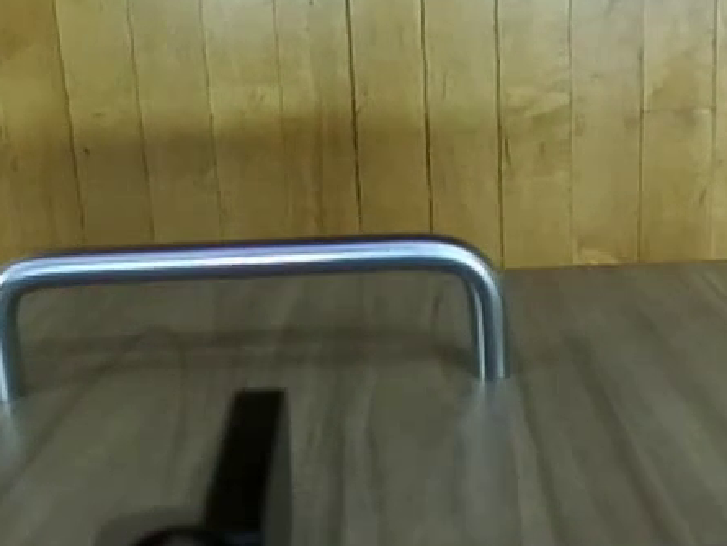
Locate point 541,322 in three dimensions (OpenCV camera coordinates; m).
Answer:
(0.041, 0.012, 0.274)

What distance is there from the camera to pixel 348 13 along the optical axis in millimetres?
970

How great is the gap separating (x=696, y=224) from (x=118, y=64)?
0.49m

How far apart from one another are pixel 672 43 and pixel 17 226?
0.56 meters

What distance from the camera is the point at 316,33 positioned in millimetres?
976

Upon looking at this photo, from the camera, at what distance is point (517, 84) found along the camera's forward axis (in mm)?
950

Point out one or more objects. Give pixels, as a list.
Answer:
- metal drawer handle [247, 262]

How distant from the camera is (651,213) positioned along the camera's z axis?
3.163 ft

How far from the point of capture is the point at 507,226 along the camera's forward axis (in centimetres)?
97.8

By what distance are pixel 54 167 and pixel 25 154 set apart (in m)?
0.03

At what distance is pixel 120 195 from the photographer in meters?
1.02

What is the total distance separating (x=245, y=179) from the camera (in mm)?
1007

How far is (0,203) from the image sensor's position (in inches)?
40.58

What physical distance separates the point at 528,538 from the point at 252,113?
0.84 metres

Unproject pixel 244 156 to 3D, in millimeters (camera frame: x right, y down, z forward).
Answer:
(-99, -97, 1004)
